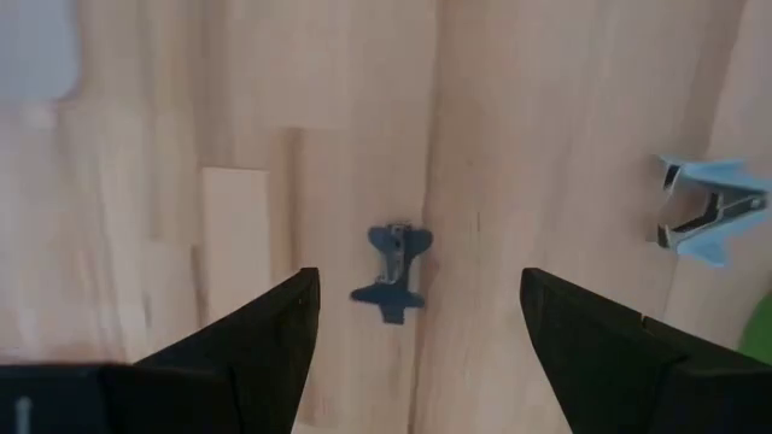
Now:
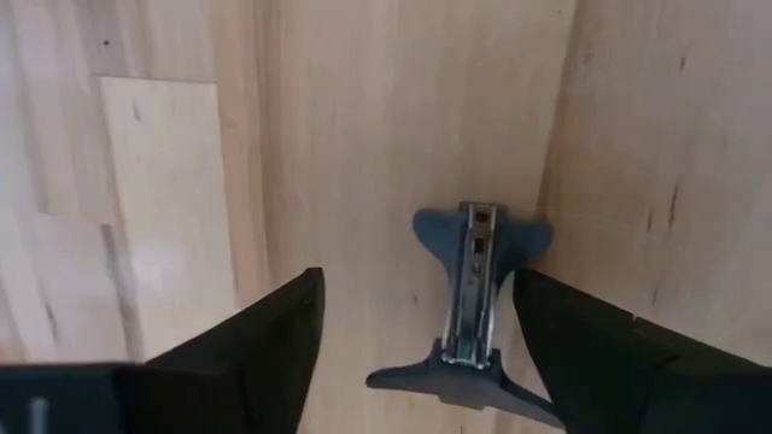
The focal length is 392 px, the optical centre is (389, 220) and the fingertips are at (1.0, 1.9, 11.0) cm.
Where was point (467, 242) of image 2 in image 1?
[392, 242]
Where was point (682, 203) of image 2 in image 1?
[484, 219]
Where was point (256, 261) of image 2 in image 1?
[284, 264]
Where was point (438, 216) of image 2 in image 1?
[378, 229]
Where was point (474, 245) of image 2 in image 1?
[395, 244]
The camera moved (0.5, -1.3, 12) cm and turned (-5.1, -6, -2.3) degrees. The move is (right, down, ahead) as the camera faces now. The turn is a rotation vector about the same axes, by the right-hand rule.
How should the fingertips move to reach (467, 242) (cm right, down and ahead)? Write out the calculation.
In image 1: (392, 242)
Lens distortion: small
With the camera's turn undone = (392, 242) rotated by (5.1, 6, 2.3) degrees = (433, 208)
Disparity in x = 433 - 467 = -34 px
Pixels from centre = 433 - 389 = 44 px
Depth = (focal length * move right - pixels from centre * move ahead) / disparity = (392 * 0.5 - 44 * 12) / (-34) = (196 - 528) / (-34) = -332 / (-34) = 9.8 cm
Right of the camera = (x - centre x) * depth / focal length = (467 - 389) * 9.8 / 392 = 2.0 cm
Down from the camera = (y - centre y) * depth / focal length = (242 - 220) * 9.8 / 392 = 0.6 cm
From the fingertips = (right, down, depth) - fingertips = (2.0, 0.6, 9.8) - (1.0, 1.9, 11.0) = (1.0, -1.3, -1.2) cm
Would the fingertips close on that exact spot? maybe
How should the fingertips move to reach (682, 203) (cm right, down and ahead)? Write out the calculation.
In image 1: (484, 219)
Lens distortion: small
With the camera's turn undone = (484, 219) rotated by (5.1, 6, 2.3) degrees = (530, 188)
Disparity in x = 530 - 682 = -152 px
Pixels from centre = 530 - 389 = 141 px
Depth = (focal length * move right - pixels from centre * move ahead) / disparity = (392 * 0.5 - 141 * 12) / (-152) = (196 - 1692) / (-152) = -1496 / (-152) = 9.8 cm
Right of the camera = (x - centre x) * depth / focal length = (682 - 389) * 9.8 / 392 = 7.3 cm
Down from the camera = (y - centre y) * depth / focal length = (203 - 220) * 9.8 / 392 = -0.4 cm
From the fingertips = (right, down, depth) - fingertips = (7.3, -0.4, 9.8) - (1.0, 1.9, 11.0) = (6.3, -2.3, -1.2) cm
Would the fingertips close on that exact spot? no
